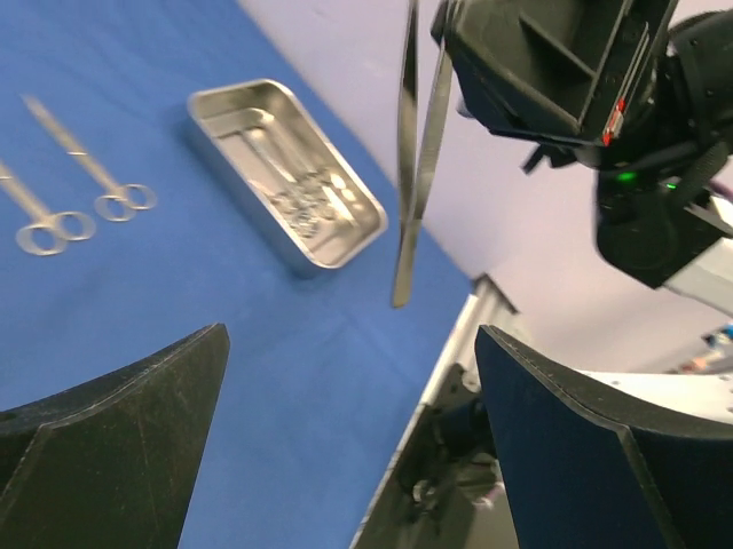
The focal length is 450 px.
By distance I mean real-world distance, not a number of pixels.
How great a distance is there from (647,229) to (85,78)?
51.4 cm

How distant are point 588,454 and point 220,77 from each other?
2.008ft

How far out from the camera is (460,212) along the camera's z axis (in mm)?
737

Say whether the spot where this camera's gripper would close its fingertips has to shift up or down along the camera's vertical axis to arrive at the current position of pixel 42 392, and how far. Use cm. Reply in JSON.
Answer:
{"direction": "down", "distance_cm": 6.1}

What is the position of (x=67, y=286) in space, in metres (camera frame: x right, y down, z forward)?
(-0.239, 0.005, 0.351)

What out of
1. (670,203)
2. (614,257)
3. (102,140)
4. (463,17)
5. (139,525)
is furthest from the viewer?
(102,140)

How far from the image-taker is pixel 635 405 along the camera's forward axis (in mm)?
80

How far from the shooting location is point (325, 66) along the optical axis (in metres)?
0.703

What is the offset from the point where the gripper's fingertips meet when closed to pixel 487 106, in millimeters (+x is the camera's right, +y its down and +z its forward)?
(57, -94, 44)

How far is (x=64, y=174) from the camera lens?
38.8 cm

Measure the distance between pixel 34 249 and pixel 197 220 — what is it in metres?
0.142

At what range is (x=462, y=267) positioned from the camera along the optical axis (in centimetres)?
78.8

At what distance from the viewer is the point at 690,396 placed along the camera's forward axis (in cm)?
37.3

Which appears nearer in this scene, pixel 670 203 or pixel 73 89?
pixel 670 203

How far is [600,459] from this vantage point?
70 mm

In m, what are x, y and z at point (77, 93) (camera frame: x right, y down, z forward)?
(-0.283, -0.181, 0.429)

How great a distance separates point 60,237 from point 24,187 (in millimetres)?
50

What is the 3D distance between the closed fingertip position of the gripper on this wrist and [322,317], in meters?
0.355

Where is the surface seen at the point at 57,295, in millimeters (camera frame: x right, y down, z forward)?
(-242, 12, 344)

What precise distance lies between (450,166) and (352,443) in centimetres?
44.8

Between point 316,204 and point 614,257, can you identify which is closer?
point 614,257

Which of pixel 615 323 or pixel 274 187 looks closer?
pixel 274 187

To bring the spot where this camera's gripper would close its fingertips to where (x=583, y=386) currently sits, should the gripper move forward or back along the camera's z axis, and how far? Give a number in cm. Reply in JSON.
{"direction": "back", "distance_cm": 5.8}

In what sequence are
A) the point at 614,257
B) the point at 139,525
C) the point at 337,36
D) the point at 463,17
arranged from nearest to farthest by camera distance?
the point at 139,525
the point at 463,17
the point at 614,257
the point at 337,36

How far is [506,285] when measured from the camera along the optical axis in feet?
2.531

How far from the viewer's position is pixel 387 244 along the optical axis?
63.2 cm

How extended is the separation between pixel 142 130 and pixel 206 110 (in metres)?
0.077
